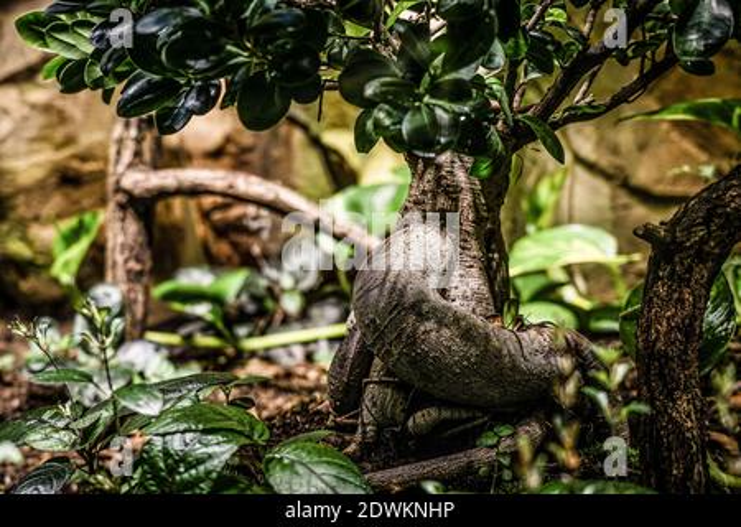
A gripper closing on the tree branch at (239, 191) needs an opening of about 2.2 cm.
The physical length of the dark green leaf at (209, 422) comes to roughly 6.6 cm.
Physically, the tree root at (455, 461) is about 10.8 cm in length.
